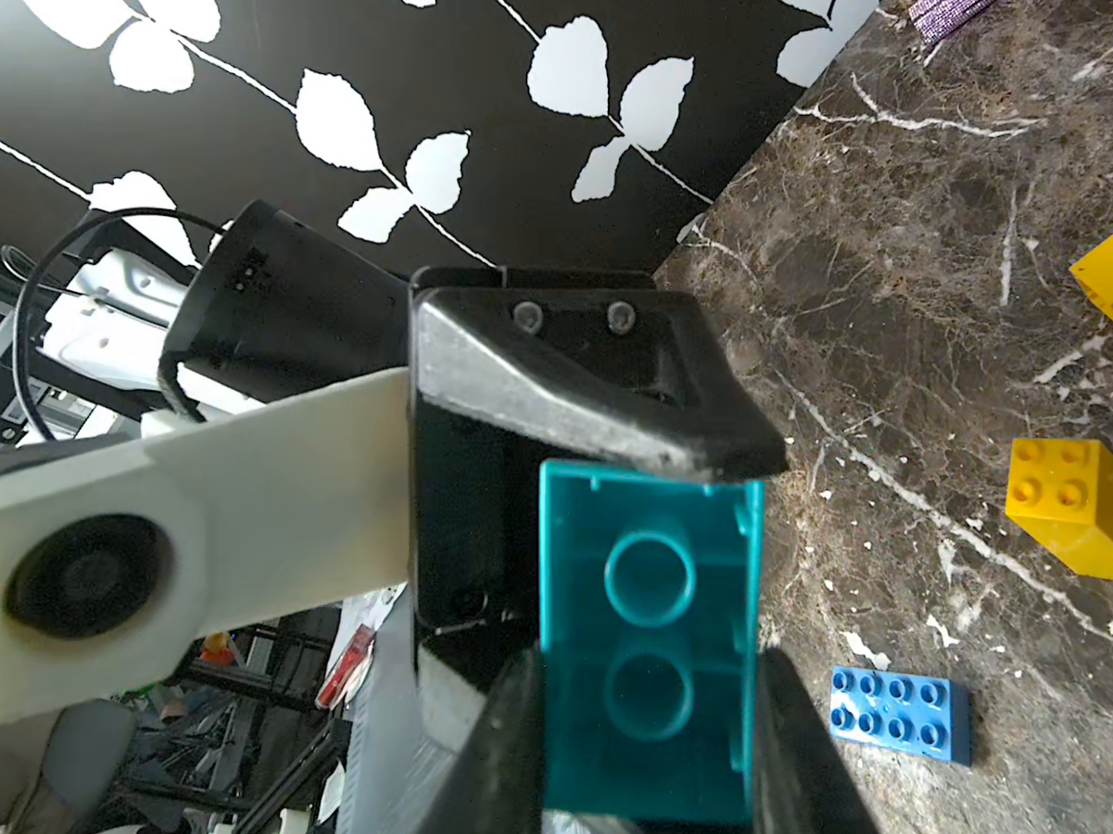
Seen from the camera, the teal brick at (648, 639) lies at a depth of 9.0 cm.
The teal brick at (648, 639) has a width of 3.1 cm.
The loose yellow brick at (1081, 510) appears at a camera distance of 23.5 cm.
